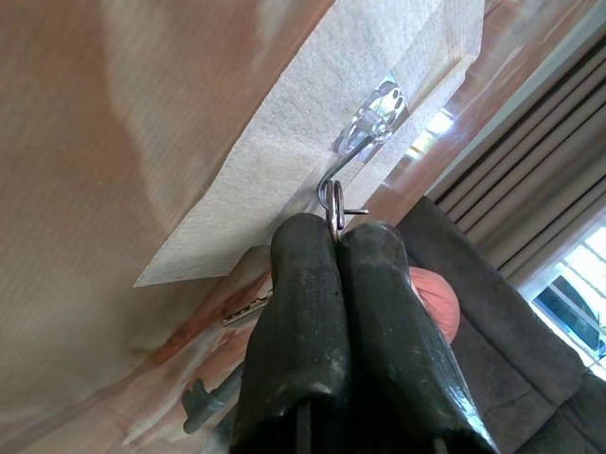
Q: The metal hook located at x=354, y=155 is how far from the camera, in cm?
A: 10.8
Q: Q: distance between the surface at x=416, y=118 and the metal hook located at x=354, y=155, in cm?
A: 3.1
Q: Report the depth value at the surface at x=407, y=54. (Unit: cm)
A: 8.6
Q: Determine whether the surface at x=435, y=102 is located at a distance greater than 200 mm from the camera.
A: no
